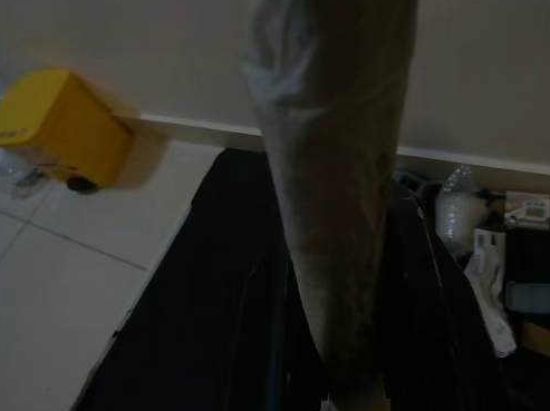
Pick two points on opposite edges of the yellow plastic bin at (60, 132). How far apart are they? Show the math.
Actual size ≈ 22.5 cm
Opposite edges: (41, 169), (85, 87)
Size in the image = √((85 − 41)² + (169 − 87)²) = 93 px
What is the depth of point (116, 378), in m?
0.824
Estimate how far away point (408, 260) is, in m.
0.069
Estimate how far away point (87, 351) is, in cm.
87.8
